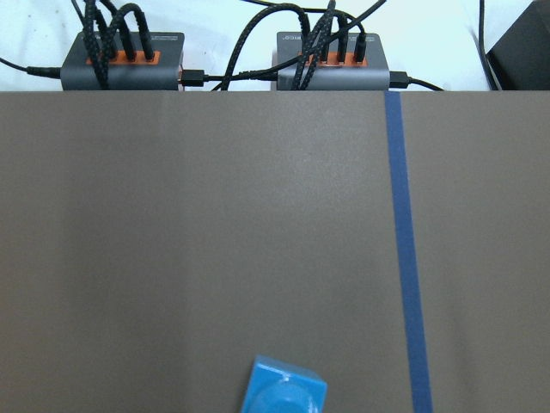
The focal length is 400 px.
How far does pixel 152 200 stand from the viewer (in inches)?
8.86

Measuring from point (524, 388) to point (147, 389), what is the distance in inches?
7.79

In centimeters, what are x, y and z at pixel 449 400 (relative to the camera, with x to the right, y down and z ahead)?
(9.1, 10.2, 20.6)

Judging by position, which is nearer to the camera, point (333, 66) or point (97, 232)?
point (97, 232)

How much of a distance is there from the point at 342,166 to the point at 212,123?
82mm

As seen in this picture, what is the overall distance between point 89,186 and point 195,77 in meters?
0.106

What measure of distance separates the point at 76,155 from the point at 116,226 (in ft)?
0.163

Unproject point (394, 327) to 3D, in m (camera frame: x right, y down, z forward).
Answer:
(0.064, 0.066, 0.213)

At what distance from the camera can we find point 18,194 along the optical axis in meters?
0.222

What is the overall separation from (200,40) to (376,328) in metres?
0.296

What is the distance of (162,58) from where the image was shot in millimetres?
264

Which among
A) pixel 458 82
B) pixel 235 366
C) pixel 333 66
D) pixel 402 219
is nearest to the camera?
pixel 235 366

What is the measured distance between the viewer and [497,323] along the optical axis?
0.215m

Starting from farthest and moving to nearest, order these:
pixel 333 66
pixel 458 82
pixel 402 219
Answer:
1. pixel 458 82
2. pixel 333 66
3. pixel 402 219

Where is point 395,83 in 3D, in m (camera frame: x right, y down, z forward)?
(0.090, -0.091, 0.295)

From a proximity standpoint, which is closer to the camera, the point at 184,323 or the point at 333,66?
the point at 184,323

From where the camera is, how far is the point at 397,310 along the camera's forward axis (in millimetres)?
215

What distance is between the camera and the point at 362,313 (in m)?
0.214

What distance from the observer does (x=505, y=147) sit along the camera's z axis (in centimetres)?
24.1

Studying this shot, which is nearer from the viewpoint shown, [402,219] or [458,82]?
[402,219]

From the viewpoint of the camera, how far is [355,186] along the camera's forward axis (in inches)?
9.13

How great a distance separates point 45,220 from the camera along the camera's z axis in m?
0.220
